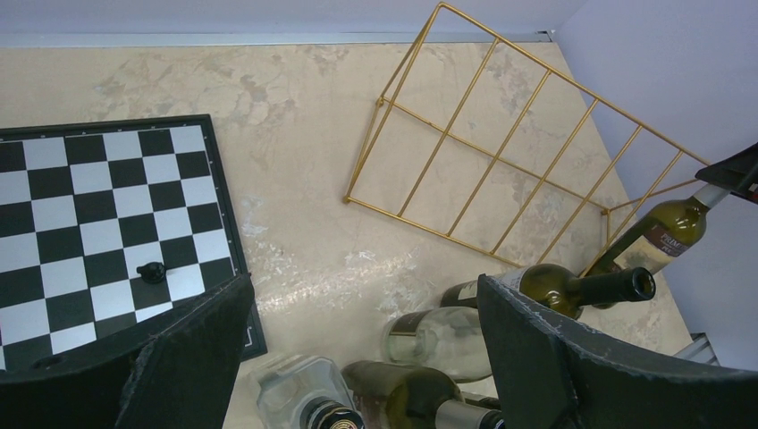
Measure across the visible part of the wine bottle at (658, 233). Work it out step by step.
True span ~ 7.3 cm
Edge pixels: (644, 215), (675, 256)
Apparent span = sqrt((675 - 644)**2 + (256 - 215)**2) = 51 px
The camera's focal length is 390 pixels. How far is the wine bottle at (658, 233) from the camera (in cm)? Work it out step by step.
Distance from the camera = focal length * true span / apparent span = 390 * 7.3 / 51 = 55.8 cm
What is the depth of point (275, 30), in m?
0.60
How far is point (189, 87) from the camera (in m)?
0.53
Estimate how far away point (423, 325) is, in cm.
42.9
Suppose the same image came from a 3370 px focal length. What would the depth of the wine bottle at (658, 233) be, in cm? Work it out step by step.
Distance from the camera = focal length * true span / apparent span = 3370 * 7.3 / 51 = 482.4 cm
